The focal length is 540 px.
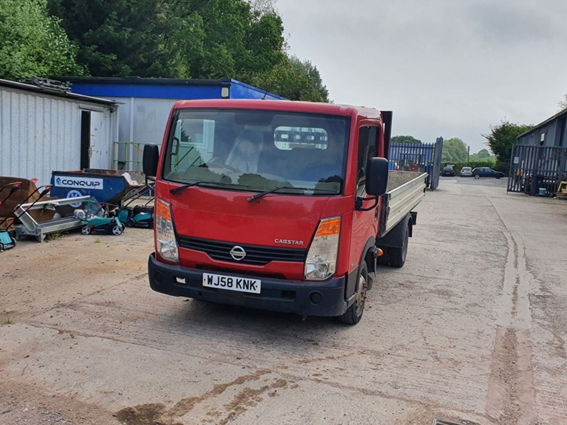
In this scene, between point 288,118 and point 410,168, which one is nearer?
point 288,118

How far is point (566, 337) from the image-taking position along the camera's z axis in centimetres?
561

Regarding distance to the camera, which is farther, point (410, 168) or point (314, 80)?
point (314, 80)

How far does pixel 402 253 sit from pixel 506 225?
7138 mm

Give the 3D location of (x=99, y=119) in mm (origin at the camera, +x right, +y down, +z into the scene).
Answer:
(-5394, -2744, 15882)

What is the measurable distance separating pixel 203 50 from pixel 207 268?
30293 mm

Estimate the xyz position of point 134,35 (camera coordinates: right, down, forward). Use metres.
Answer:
(-6.64, -7.88, 24.16)

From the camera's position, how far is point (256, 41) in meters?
38.8

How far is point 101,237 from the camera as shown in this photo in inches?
400

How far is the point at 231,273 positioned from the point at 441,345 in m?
2.16

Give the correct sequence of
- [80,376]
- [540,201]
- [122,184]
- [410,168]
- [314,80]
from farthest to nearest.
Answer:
[314,80], [410,168], [540,201], [122,184], [80,376]

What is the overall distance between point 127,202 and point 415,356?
29.8 ft

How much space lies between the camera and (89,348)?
4715 millimetres

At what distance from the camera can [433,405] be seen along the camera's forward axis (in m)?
3.97

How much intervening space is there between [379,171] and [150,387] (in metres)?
2.69

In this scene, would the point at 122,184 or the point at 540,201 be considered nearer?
the point at 122,184

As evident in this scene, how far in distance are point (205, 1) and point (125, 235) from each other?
1128 inches

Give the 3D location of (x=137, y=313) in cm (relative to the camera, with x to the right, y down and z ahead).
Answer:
(-156, 108, 574)

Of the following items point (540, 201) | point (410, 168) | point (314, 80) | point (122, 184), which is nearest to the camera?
point (122, 184)

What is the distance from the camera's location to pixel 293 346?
5.03 m

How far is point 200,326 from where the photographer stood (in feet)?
17.8

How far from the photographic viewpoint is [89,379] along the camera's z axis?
4106 millimetres

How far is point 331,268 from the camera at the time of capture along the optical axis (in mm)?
4861
